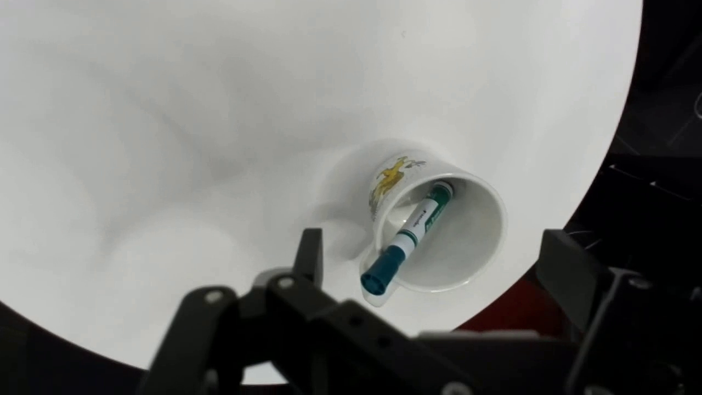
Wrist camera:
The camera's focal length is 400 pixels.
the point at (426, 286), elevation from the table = 8.7 cm
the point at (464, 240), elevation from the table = 5.9 cm
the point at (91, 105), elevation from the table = 0.0 cm
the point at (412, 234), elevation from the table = 7.9 cm
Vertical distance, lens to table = 32.7 cm
